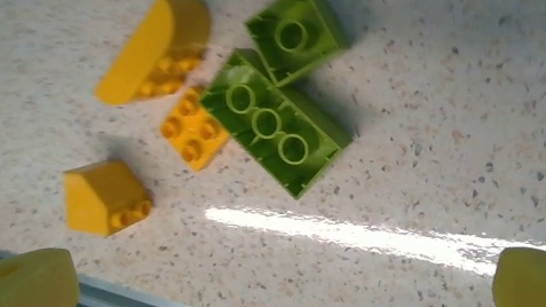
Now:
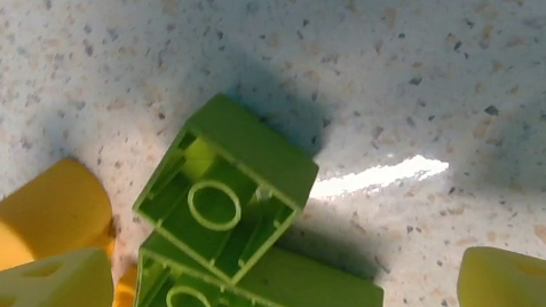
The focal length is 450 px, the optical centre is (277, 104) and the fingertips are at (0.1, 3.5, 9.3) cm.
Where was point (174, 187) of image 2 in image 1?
[272, 20]
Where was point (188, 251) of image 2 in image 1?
[262, 58]
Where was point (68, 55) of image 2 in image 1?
out of view
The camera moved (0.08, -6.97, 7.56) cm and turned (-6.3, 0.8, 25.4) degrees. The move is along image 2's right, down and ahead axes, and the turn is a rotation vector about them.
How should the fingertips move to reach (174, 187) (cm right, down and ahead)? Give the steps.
Match in image 1: (272, 20)
Lens distortion: small
Without the rotation = (272, 20) rotated by (6.3, -0.8, -25.4) degrees = (218, -19)
Parallax in y = -19 - 187 = -206 px
Pixels from centre = -19 - 104 = -123 px
Depth = (focal length · move down - pixels from centre · move ahead) / parallax = (450 · (-6.97) - (-123) · 7.56) / (-206) = (-3136.5 - (-929.88)) / (-206) = -2206.62 / (-206) = 10.7 cm
Right of the camera = (x - centre x) · depth / focal length = (174 - 277) · 10.7 / 450 = -2.4 cm
Down from the camera = (y - centre y) · depth / focal length = (187 - 104) · 10.7 / 450 = 2.0 cm
Offset = (right, down, depth) - fingertips = (-2.4, 2.0, 10.7) - (0.1, 3.5, 9.3) = (-2.5, -1.5, 1.4) cm
If I closed now, would that point be between the fingertips? no
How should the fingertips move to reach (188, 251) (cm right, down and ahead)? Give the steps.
Match in image 1: (262, 58)
Lens distortion: small
Without the rotation = (262, 58) rotated by (6.3, -0.8, -25.4) degrees = (226, 21)
Parallax in y = 21 - 251 = -230 px
Pixels from centre = 21 - 104 = -83 px
Depth = (focal length · move down - pixels from centre · move ahead) / parallax = (450 · (-6.97) - (-83) · 7.56) / (-230) = (-3136.5 - (-627.48)) / (-230) = -2509.02 / (-230) = 10.9 cm
Right of the camera = (x - centre x) · depth / focal length = (188 - 277) · 10.9 / 450 = -2.2 cm
Down from the camera = (y - centre y) · depth / focal length = (251 - 104) · 10.9 / 450 = 3.6 cm
Offset = (right, down, depth) - fingertips = (-2.2, 3.6, 10.9) - (0.1, 3.5, 9.3) = (-2.3, 0.1, 1.6) cm
If I closed now, would that point be between the fingertips? maybe
